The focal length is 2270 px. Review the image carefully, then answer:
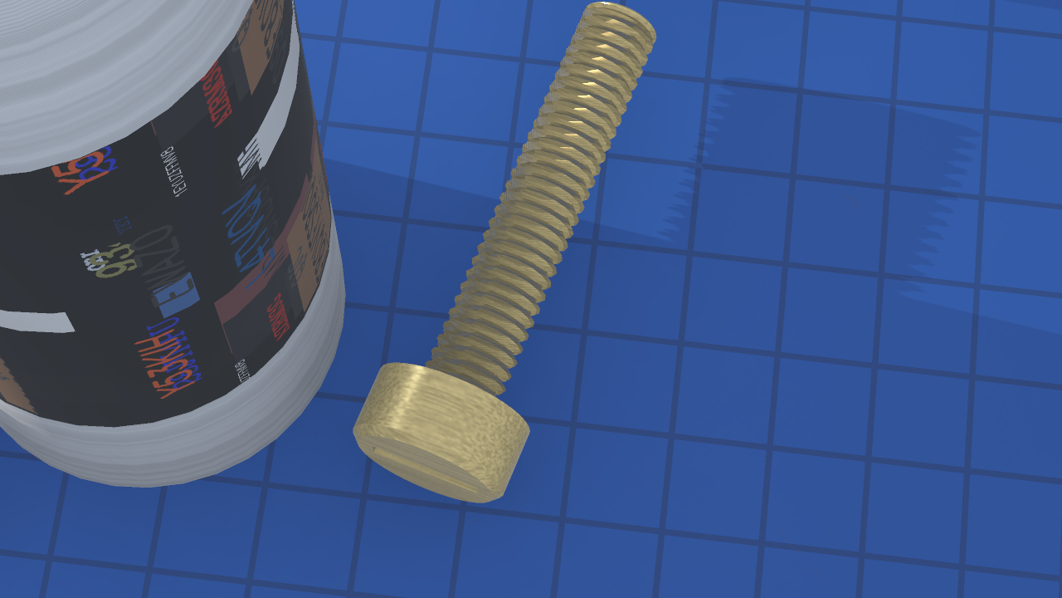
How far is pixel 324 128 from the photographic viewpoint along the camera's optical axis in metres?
0.46

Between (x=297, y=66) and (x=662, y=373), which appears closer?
(x=297, y=66)

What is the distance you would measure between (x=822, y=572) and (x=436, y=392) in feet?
0.27

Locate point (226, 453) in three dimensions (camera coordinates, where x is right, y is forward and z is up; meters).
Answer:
(-0.057, 0.425, -0.029)

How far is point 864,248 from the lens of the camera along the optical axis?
45.1 centimetres

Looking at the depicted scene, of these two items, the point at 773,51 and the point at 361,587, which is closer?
the point at 361,587

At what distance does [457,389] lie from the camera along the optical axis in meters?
0.41

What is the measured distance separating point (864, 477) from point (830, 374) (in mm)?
21

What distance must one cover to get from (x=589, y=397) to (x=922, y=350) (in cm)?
6.6

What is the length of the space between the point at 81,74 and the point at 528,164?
16.8cm

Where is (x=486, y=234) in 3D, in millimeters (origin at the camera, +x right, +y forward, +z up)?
(-8, 433, 12)

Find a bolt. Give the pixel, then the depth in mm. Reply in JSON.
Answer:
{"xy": [531, 224], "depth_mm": 429}

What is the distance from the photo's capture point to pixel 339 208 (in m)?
0.45

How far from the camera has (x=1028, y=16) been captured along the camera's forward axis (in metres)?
0.47

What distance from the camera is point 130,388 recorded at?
0.38 metres

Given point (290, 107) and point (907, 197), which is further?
point (907, 197)

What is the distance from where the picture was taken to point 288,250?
0.37m

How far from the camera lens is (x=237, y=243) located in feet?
1.14
